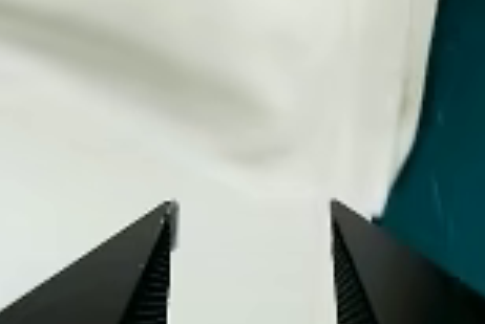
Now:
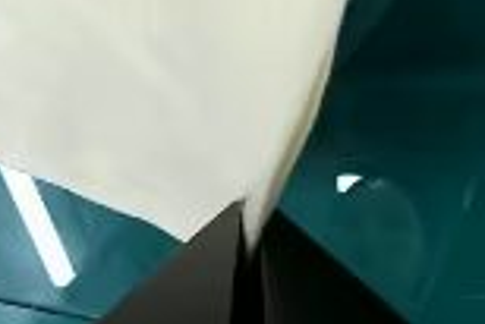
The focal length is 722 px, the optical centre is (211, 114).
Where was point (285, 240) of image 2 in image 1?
on the gripper
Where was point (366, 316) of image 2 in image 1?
on the gripper
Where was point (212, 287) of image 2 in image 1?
on the gripper
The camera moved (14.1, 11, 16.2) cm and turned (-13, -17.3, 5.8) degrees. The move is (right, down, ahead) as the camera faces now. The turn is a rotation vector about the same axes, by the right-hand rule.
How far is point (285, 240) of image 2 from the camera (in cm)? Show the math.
In image 1: it moves with the camera, so can't triangulate
Estimated depth ≈ 14.0 cm
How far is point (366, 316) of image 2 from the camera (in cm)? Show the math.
In image 1: it moves with the camera, so can't triangulate
Estimated depth ≈ 11.1 cm
